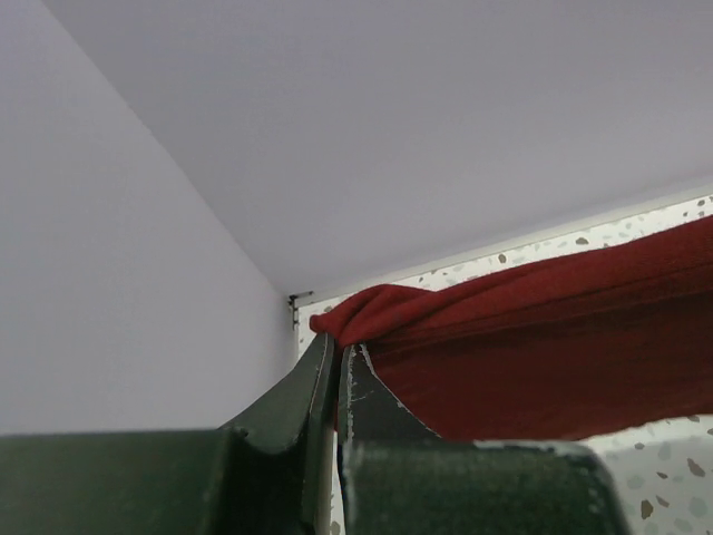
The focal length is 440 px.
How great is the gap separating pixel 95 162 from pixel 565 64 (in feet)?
1.824

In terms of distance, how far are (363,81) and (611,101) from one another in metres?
0.334

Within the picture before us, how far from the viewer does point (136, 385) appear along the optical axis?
43.2 centimetres

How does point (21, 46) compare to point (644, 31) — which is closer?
point (21, 46)

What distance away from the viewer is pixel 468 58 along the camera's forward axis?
0.517 metres

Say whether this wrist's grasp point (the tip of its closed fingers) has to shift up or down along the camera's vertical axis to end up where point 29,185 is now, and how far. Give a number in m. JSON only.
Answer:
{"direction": "up", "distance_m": 0.099}

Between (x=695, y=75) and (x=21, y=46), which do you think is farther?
(x=695, y=75)

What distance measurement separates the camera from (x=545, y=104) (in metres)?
0.569

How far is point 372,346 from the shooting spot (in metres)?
0.136

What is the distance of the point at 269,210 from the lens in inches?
26.36

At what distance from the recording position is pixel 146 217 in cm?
51.2

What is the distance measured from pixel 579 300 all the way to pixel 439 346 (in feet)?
0.156

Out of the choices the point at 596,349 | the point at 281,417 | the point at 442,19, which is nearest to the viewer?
the point at 281,417

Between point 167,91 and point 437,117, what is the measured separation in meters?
0.338

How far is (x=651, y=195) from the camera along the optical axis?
2.324ft

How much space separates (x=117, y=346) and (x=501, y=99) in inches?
20.94

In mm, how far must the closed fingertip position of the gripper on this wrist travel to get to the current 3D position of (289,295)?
697

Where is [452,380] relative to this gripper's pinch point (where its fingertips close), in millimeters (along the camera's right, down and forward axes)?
(41, 16, 11)

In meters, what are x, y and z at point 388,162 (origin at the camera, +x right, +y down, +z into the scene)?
(0.035, -0.155, 0.620)

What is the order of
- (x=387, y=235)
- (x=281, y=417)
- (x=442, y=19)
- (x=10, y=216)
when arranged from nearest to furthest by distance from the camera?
1. (x=281, y=417)
2. (x=10, y=216)
3. (x=442, y=19)
4. (x=387, y=235)

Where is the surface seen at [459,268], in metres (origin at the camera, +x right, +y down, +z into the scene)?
(0.167, -0.005, 0.759)

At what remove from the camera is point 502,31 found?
496 millimetres

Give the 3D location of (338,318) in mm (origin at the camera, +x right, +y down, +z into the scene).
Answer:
(-8, 15, 138)

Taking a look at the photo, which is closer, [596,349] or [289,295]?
[596,349]

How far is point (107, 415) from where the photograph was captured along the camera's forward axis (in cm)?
39.0

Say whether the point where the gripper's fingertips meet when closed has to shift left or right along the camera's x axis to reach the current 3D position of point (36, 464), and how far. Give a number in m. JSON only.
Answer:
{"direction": "left", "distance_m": 0.016}

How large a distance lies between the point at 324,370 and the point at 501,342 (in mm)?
76
